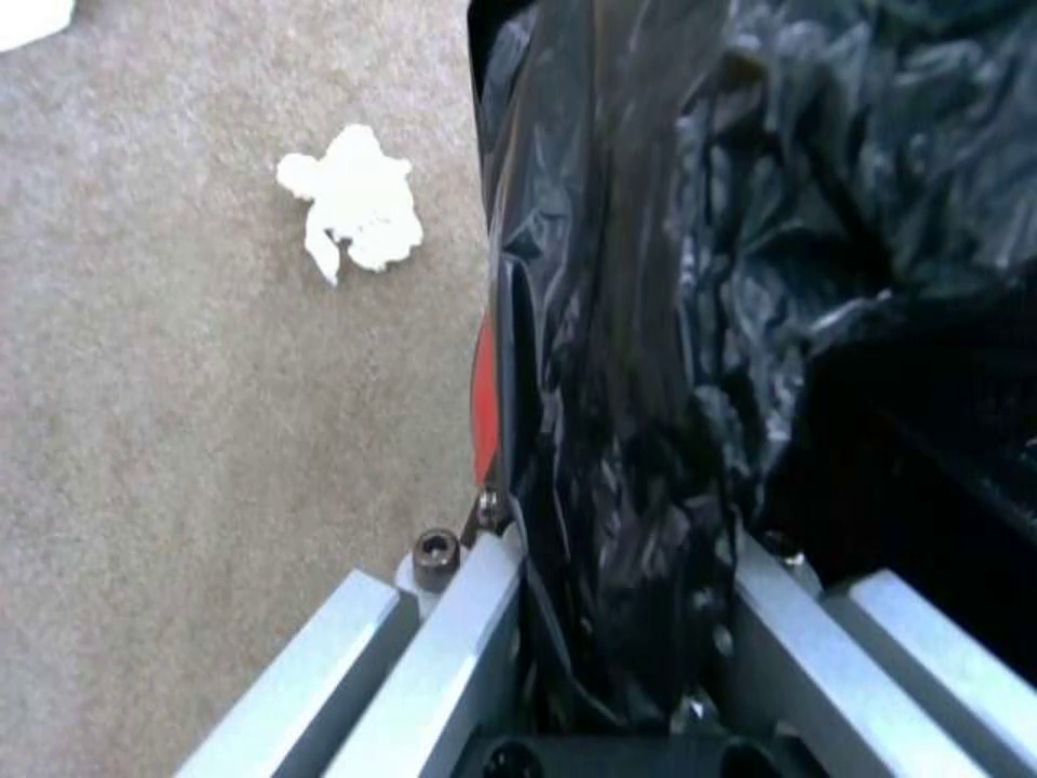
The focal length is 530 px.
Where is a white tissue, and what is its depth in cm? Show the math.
Position in the image: (358, 190)
Edges: (307, 222), (406, 180)
Apparent size = sqrt((406 - 307)**2 + (222 - 180)**2) = 108 px
Physical size ~ 6.9 cm
Distance from the camera = focal length * physical size / apparent size = 530 * 6.9 / 108 = 33.9 cm
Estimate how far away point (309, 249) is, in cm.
34.3
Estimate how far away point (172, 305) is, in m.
0.32
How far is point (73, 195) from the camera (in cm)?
30.8
